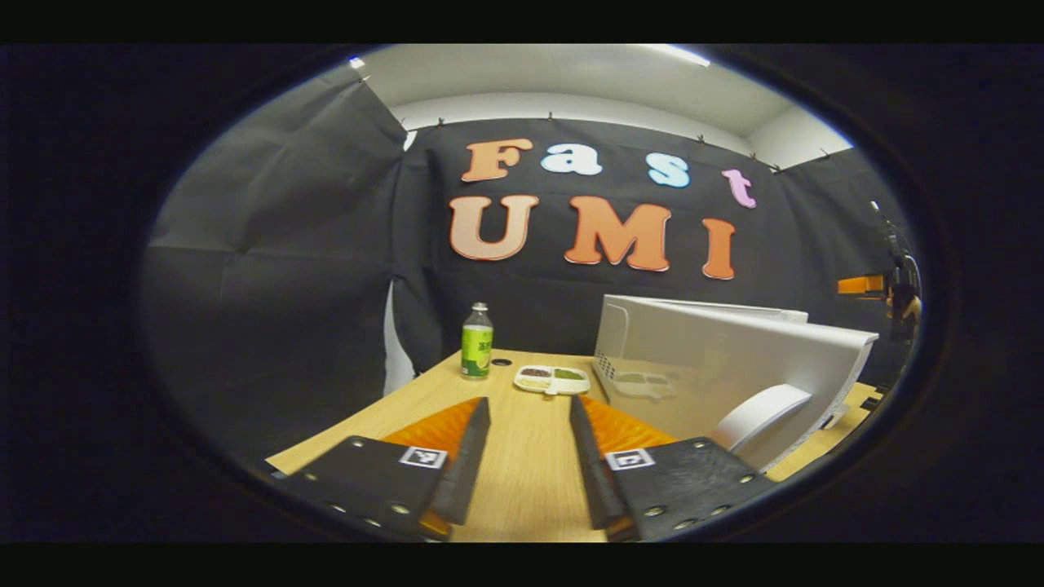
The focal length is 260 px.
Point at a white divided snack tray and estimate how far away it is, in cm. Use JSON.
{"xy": [552, 378], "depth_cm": 57.3}
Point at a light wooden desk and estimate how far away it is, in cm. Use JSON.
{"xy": [522, 456], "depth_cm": 27.5}
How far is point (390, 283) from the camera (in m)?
1.008
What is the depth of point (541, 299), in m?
0.916
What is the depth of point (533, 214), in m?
0.893
